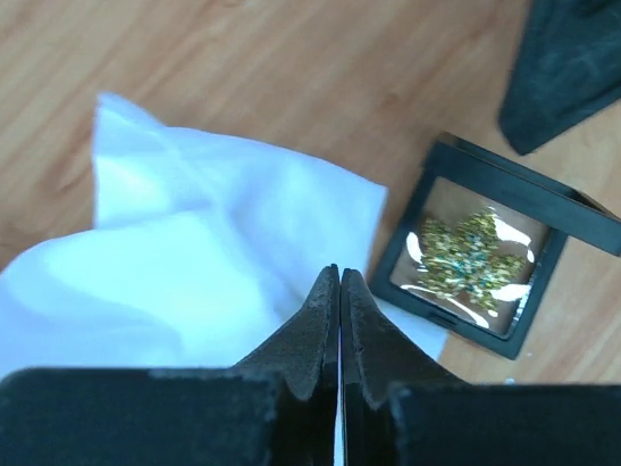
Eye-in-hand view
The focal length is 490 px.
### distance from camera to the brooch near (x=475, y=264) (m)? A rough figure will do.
0.21 m

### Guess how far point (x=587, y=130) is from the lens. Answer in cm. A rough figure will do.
22 cm

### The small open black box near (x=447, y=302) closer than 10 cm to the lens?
no

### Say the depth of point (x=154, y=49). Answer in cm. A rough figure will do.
25 cm

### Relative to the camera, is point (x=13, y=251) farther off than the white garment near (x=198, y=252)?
yes

